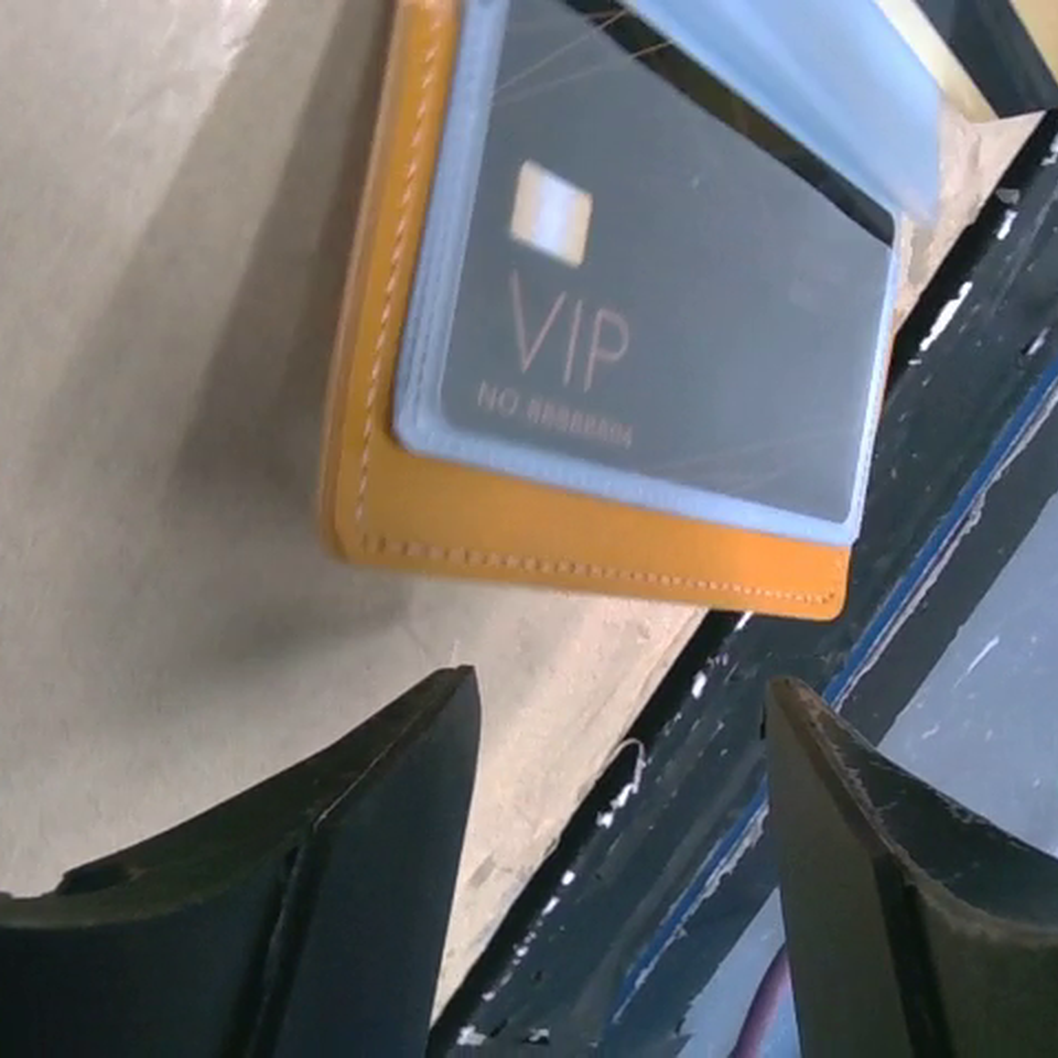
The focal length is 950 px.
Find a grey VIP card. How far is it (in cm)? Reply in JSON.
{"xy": [644, 342], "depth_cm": 12.1}
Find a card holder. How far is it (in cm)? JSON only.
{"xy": [424, 516], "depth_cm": 10.4}
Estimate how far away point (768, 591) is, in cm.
15.2
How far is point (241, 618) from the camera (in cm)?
13.7
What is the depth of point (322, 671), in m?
0.152
